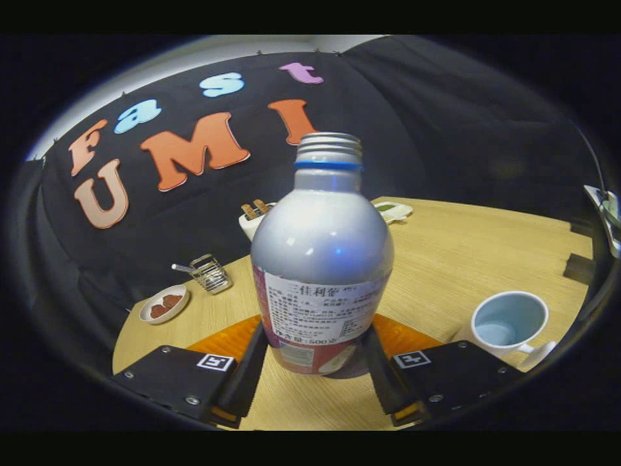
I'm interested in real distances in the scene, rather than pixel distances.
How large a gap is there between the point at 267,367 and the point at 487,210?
516mm

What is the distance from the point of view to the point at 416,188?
0.715 metres

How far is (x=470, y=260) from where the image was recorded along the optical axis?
0.249m

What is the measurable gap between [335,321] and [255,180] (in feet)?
1.890

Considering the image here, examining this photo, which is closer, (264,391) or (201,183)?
(264,391)

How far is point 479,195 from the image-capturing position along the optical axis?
538 mm

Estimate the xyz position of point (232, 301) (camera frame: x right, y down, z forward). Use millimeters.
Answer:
(-163, 164, 400)

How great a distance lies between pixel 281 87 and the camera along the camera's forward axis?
0.505m

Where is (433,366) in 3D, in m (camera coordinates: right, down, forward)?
(0.051, 0.061, 0.059)

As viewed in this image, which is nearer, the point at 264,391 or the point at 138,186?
the point at 264,391

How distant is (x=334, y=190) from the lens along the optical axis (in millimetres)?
85

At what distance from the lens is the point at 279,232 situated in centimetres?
8.2

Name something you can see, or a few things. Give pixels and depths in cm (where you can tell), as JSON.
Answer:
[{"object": "white cup", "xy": [509, 321]}, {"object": "silver bottle", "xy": [322, 259], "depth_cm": 7.5}, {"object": "orange coaster", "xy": [223, 340], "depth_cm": 9.7}, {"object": "little wire rack", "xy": [211, 273]}, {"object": "wooden desk", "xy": [469, 259], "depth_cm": 25.2}]

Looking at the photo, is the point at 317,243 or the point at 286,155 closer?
the point at 317,243

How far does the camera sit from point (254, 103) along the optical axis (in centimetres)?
50.8

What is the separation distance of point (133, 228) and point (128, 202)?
10.2 cm

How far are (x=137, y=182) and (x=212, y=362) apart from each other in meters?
0.699

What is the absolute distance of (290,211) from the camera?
8.4cm
